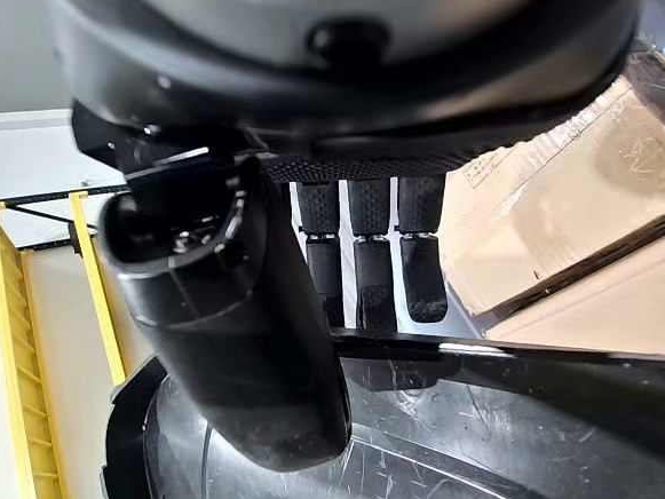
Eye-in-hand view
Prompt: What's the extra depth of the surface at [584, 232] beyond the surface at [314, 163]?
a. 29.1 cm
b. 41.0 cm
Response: a

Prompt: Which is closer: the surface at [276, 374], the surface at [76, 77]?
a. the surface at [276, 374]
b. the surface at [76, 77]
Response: b

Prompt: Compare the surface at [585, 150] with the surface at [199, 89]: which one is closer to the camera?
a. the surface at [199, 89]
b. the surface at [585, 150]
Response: a

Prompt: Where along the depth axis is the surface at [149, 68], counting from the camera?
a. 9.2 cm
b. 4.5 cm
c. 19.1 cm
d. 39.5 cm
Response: b

